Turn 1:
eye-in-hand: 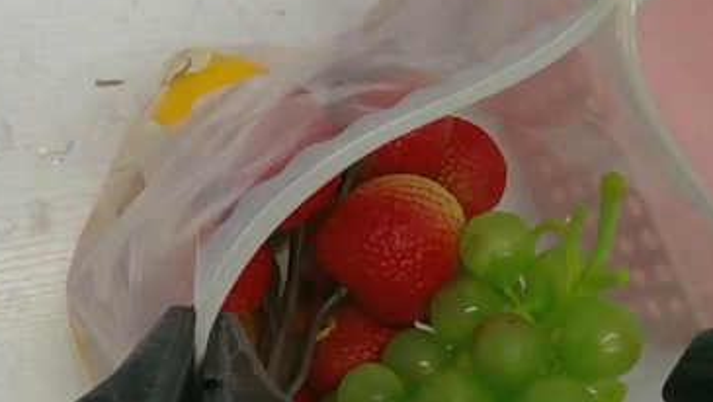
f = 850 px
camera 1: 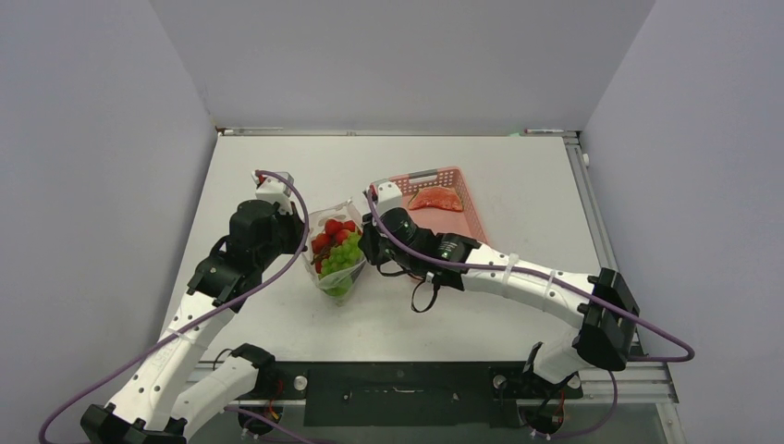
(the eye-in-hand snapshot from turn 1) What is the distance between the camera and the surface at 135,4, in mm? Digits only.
382

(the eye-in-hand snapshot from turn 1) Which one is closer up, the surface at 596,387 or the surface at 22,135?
surface at 596,387

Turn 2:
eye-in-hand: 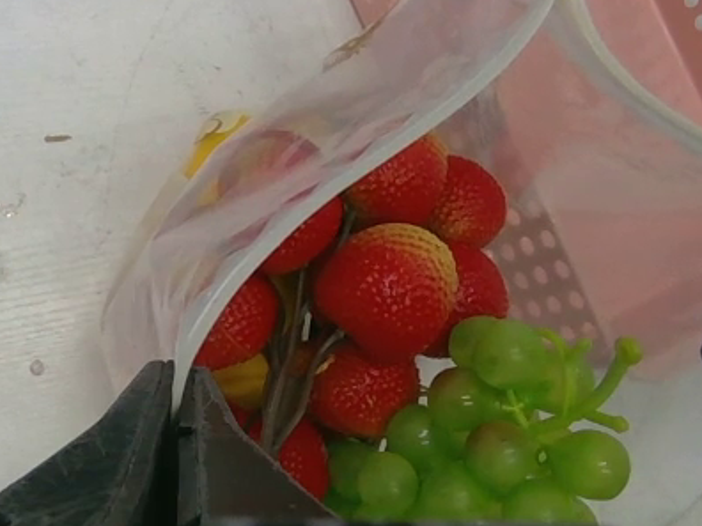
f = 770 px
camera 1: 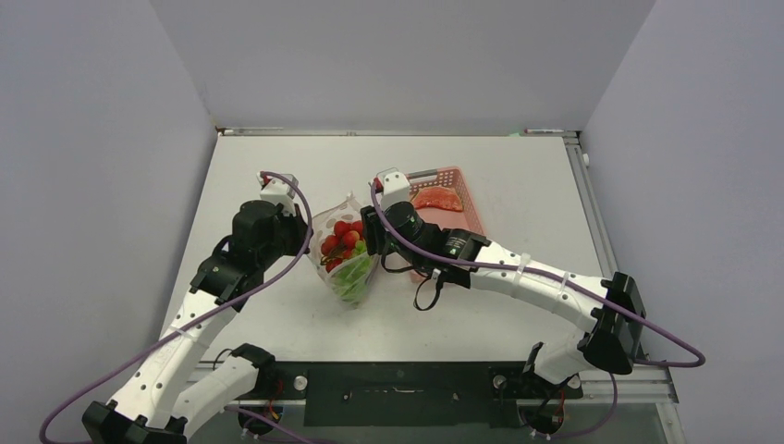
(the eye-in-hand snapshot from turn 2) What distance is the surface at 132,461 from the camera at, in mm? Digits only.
89

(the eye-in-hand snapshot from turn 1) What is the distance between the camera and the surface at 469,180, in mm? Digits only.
260

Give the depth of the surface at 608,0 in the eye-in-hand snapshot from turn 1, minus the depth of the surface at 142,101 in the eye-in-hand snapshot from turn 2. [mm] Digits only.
-206

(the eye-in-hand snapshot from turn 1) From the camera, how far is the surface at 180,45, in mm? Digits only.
386

